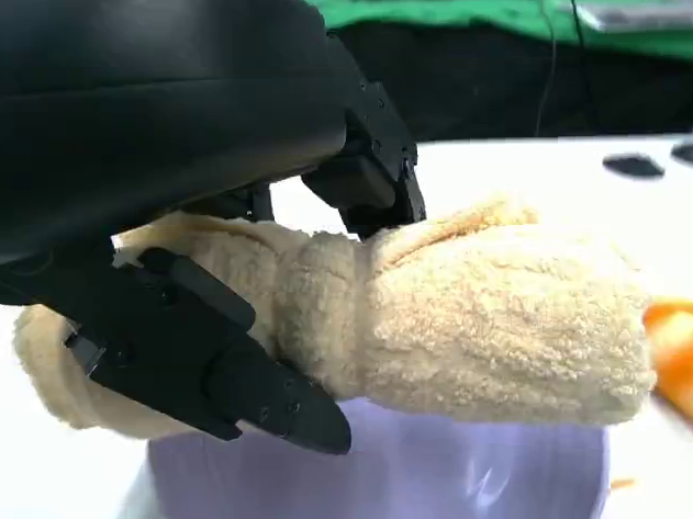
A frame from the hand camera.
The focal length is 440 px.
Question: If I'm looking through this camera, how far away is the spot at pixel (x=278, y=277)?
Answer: 110 millimetres.

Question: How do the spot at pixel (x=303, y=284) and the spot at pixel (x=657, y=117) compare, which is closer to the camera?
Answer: The spot at pixel (x=303, y=284).

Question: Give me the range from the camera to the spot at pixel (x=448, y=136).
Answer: 747 millimetres.

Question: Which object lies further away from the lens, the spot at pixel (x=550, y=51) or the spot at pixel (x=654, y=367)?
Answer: The spot at pixel (x=550, y=51).

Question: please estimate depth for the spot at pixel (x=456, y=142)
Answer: 750 millimetres.

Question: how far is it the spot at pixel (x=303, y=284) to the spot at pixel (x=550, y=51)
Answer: 723 millimetres.

